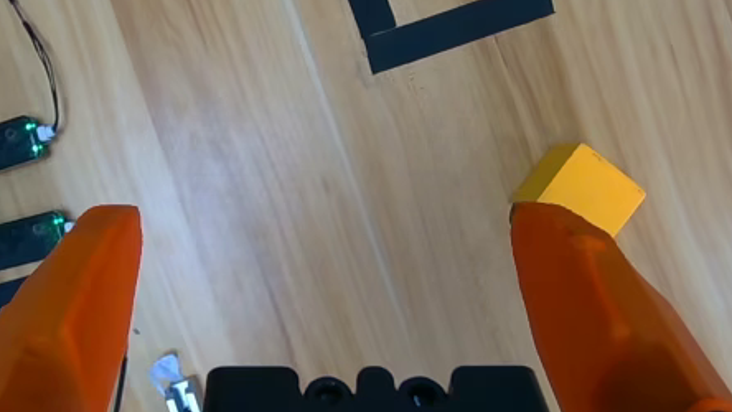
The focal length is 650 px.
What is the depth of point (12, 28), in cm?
34.5
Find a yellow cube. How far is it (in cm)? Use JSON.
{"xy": [574, 177], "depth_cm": 30.3}
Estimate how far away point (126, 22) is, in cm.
34.4
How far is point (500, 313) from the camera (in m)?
0.344
